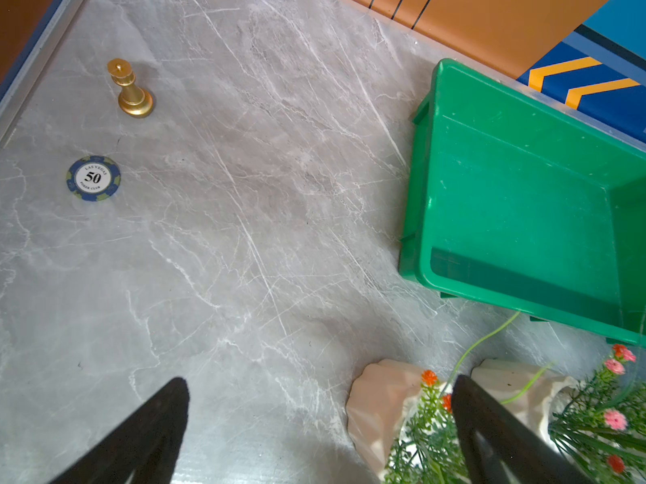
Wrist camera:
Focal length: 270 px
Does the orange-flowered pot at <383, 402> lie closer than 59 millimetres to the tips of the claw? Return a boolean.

False

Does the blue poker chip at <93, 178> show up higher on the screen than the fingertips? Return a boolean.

True

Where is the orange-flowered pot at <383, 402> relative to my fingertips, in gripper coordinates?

Right: 47 millimetres, then down: 114 millimetres, then forward: 72 millimetres

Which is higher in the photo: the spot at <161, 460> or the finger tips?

The finger tips

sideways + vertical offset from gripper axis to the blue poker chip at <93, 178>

Left: 204 millimetres, then up: 23 millimetres

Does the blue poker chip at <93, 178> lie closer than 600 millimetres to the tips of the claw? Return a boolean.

True

